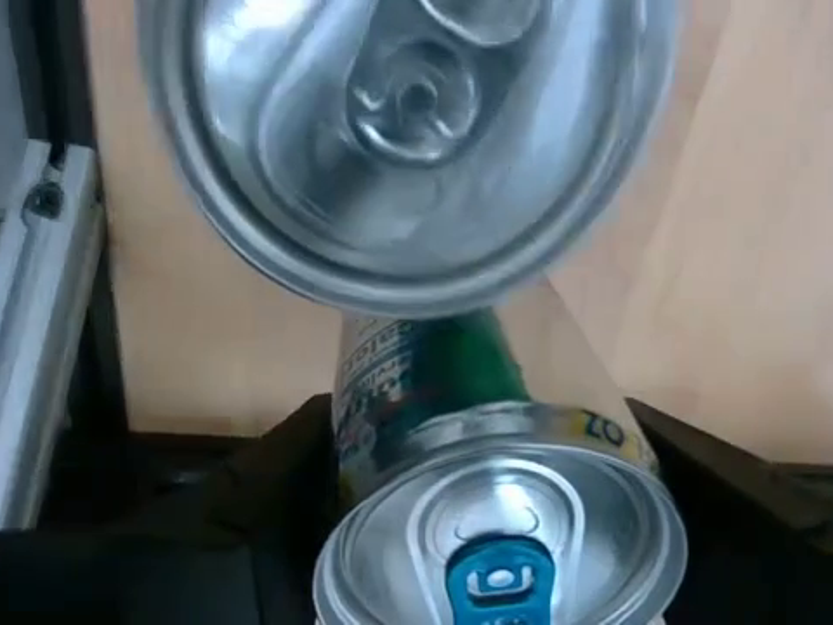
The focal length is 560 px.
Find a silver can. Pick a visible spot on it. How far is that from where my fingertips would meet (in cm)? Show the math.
Where the fingertips would meet: pixel (481, 413), depth ≈ 10.9 cm
Silver can: pixel (512, 526), depth ≈ 7.2 cm
Ahead = object depth - fingertip depth = 7.2 - 10.9 = -3.7 cm
Right of the fingertips ≈ 0.1 cm
Down from the fingertips ≈ 0.8 cm
Distance = √(ahead² + right² + down²) = √((-3.7)² + 0.1² + 0.8²) = 3.8 cm
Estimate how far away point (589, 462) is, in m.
0.069
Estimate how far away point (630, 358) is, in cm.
22.6
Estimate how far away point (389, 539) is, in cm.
7.2
